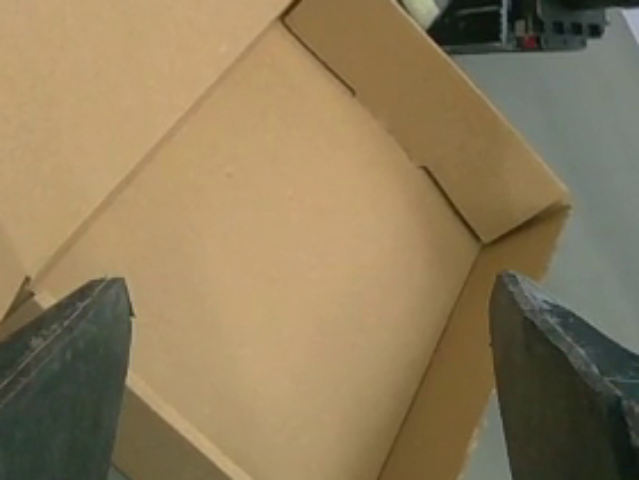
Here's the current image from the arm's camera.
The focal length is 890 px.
What is the true 3D distance from pixel (92, 233) to pixel (171, 260)? [m] About 0.038 m apart.
Which one is farther, camera-wise: pixel (581, 271) or pixel (14, 465)? Pixel (581, 271) lies farther out.
Work out how far pixel (533, 356) is from pixel (581, 271). [m] Straight line: 0.511 m.
How far does pixel (337, 171) sit from pixel (51, 426)? [m] The distance is about 0.382 m.
Depth check: which is nearer the camera, pixel (533, 356) or pixel (337, 171)? Should be pixel (533, 356).
